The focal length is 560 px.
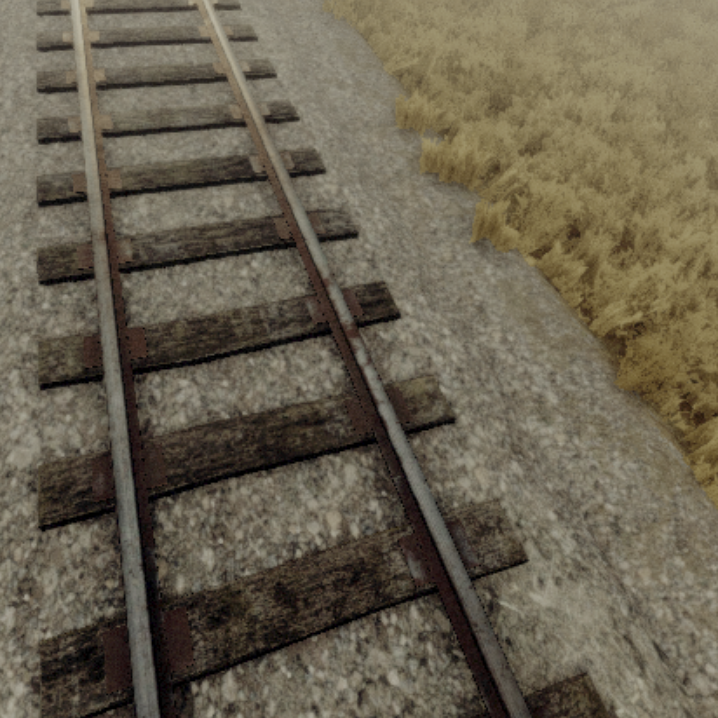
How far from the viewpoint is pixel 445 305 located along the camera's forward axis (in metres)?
4.54

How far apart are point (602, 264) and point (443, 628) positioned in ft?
13.4

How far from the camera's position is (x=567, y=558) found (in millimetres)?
3165

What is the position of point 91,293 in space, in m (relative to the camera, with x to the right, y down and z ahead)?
(-1.98, -0.48, 4.23)

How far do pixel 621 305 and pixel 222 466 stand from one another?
3.82m

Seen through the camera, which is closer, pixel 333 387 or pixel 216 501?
pixel 216 501

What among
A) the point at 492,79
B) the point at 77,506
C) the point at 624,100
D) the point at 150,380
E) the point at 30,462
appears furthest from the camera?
the point at 492,79

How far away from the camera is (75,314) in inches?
161

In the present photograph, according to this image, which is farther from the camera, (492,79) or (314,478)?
(492,79)

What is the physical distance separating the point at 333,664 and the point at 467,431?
1642 millimetres

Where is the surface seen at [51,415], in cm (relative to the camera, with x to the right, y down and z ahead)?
(-191, 36, 354)

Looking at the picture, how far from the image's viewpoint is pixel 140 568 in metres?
2.74

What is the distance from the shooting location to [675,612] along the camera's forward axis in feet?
10.3

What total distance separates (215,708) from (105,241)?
3261 mm

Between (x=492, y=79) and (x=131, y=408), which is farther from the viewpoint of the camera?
(x=492, y=79)

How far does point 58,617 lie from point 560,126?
770 centimetres

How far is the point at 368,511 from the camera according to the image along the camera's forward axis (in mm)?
3254

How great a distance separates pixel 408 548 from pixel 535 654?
837 mm

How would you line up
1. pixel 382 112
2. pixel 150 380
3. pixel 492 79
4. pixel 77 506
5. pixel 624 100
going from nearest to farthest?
pixel 77 506 → pixel 150 380 → pixel 382 112 → pixel 624 100 → pixel 492 79

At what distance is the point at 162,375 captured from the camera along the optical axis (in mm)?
3793

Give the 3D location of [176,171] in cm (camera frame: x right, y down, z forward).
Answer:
(-165, -169, 521)

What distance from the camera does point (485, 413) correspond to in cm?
379

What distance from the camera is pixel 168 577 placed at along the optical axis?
116 inches
